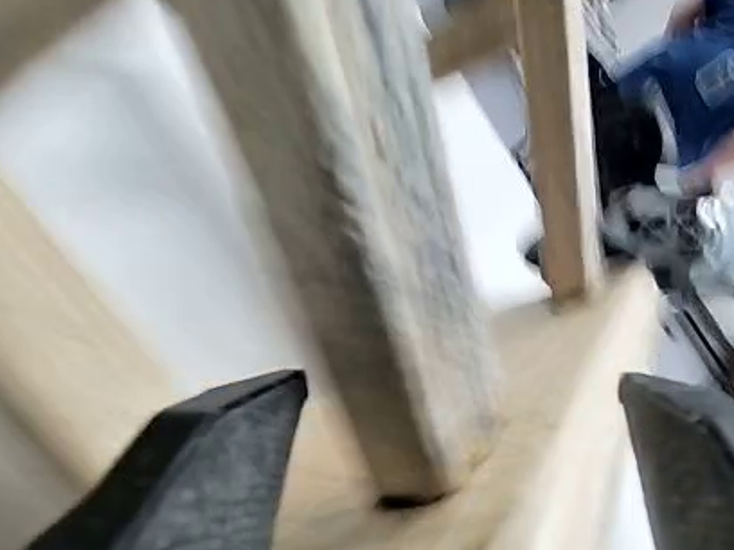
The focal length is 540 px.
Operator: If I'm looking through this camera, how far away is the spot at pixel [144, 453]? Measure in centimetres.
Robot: 6.8 centimetres
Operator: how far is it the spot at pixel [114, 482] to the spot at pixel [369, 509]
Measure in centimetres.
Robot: 5.0 centimetres
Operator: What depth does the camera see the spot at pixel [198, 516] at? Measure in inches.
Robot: 2.5 inches
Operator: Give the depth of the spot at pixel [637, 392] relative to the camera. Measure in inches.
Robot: 3.0 inches
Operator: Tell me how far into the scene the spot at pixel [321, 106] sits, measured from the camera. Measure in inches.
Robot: 3.3 inches
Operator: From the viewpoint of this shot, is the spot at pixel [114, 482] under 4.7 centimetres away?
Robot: No
